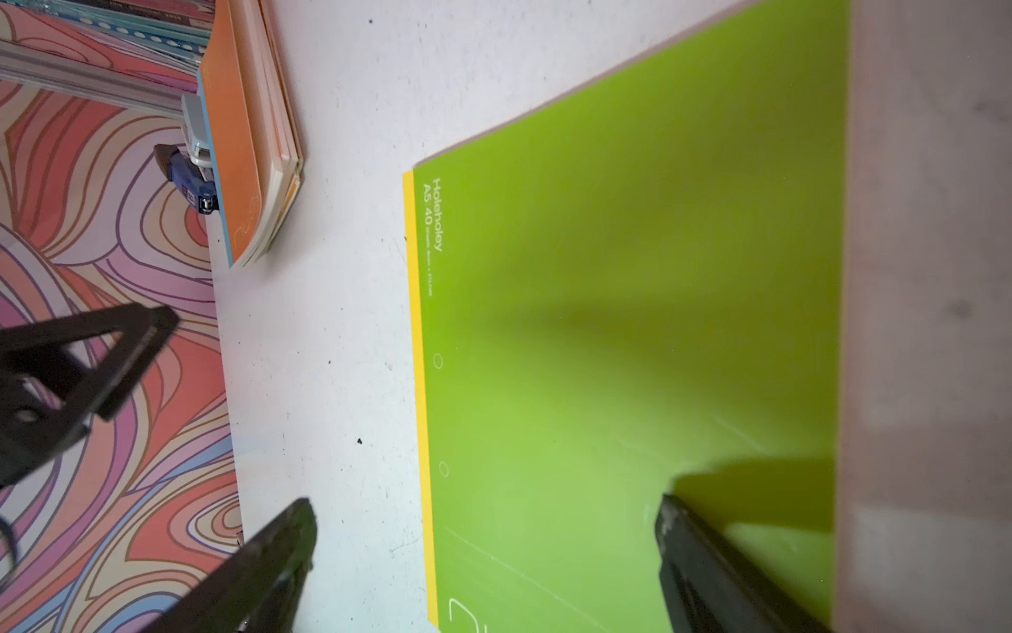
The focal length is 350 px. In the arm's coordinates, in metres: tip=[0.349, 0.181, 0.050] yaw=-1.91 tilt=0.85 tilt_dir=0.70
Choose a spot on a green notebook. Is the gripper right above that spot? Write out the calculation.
Green notebook: pixel (627, 236)
Where the gripper would land: (571, 468)
Offset right in the picture: about 0.019 m
Offset up in the picture: about 0.071 m
Picture right, in the arm's axes = (cos(yaw), sin(yaw)) = (cos(-1.91), sin(-1.91)) = (-0.333, -0.943)
Picture up, in the arm's axes = (-sin(yaw), cos(yaw)) = (0.943, -0.333)
Move = offset right * picture right + offset up * picture up = 0.019 * (-0.333, -0.943) + 0.071 * (0.943, -0.333) = (0.061, -0.042) m
New position = tip + move = (0.349, 0.181) + (0.061, -0.042) = (0.410, 0.139) m
Distance to move = sqrt(0.061^2 + (-0.042)^2) = 0.074 m
Lined up (within 0.02 m)? 0.074 >= 0.02, so no
